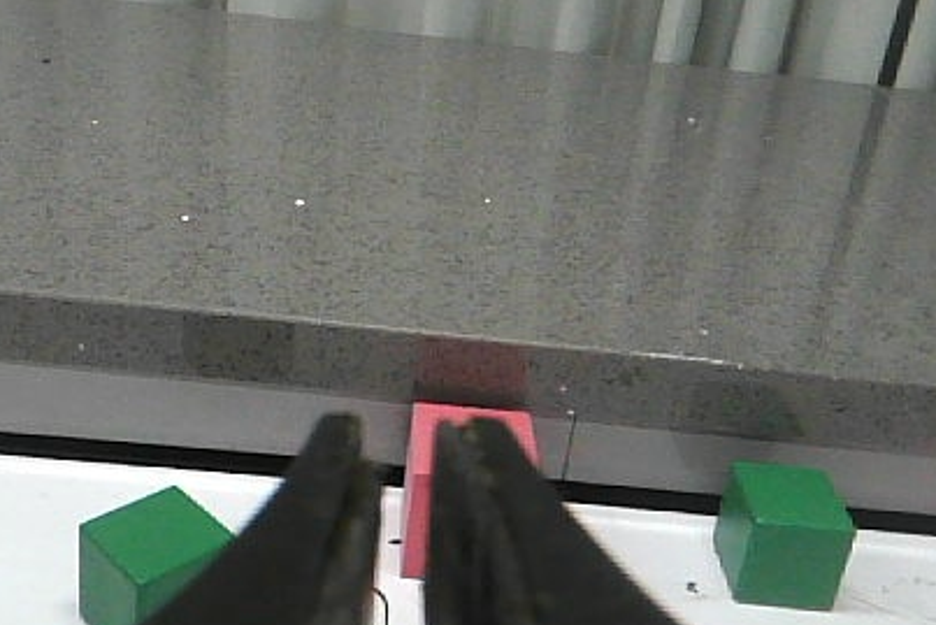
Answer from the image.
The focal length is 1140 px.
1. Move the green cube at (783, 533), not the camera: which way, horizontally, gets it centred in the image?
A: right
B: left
B: left
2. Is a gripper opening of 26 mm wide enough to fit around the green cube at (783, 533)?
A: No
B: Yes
A: No
